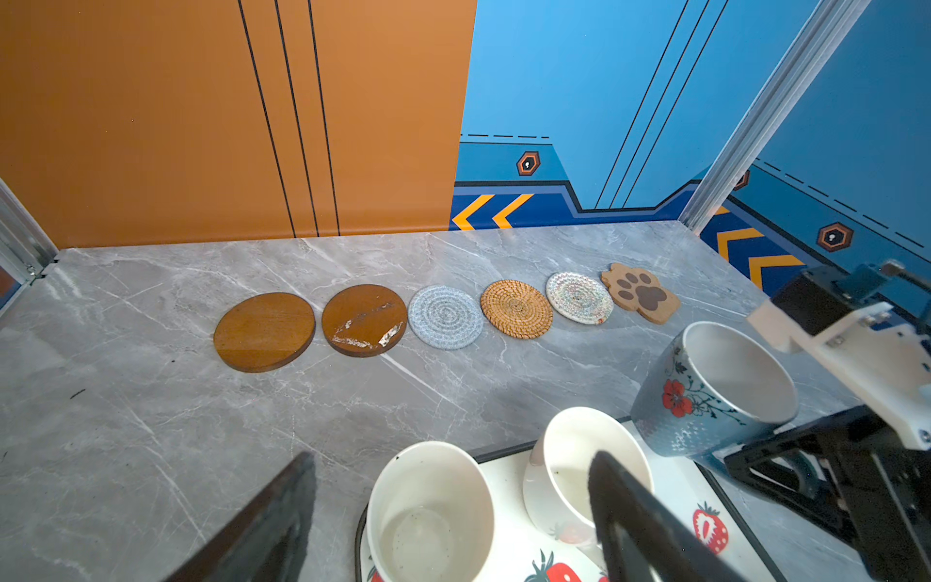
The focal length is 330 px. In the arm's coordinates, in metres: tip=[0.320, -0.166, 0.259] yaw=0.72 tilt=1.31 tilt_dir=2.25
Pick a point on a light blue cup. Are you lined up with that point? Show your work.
Light blue cup: at (669, 419)
Going straight down, the gripper lands: below the picture
Gap right in the picture ≈ 0.199 m
Gap up in the picture ≈ 0.090 m
Picture right, in the arm's axes = (cos(yaw), sin(yaw)) = (cos(0.72), sin(0.72)) = (0.752, 0.659)
Picture up, in the arm's axes = (-sin(yaw), cos(yaw)) = (-0.659, 0.752)
Move = gap right * picture right + gap up * picture up = 0.199 * (0.752, 0.659) + 0.090 * (-0.659, 0.752) = (0.090, 0.199) m
New position = tip + move = (0.320, -0.166) + (0.090, 0.199) = (0.410, 0.033) m
Length of the move = sqrt(0.090^2 + 0.199^2) = 0.218 m
Lined up (within 0.02 m)? 0.218 >= 0.02, so no
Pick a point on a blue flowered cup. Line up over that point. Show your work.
Blue flowered cup: at (706, 398)
Going straight down, the gripper lands: below the picture
Gap right in the picture ≈ 0.198 m
Gap up in the picture ≈ 0.085 m
Picture right, in the arm's axes = (cos(yaw), sin(yaw)) = (cos(0.72), sin(0.72)) = (0.752, 0.659)
Picture up, in the arm's axes = (-sin(yaw), cos(yaw)) = (-0.659, 0.752)
Move = gap right * picture right + gap up * picture up = 0.198 * (0.752, 0.659) + 0.085 * (-0.659, 0.752) = (0.093, 0.194) m
New position = tip + move = (0.320, -0.166) + (0.093, 0.194) = (0.413, 0.028) m
Length of the move = sqrt(0.093^2 + 0.194^2) = 0.215 m
Lined up before the move (within 0.02 m)? 0.215 >= 0.02, so no
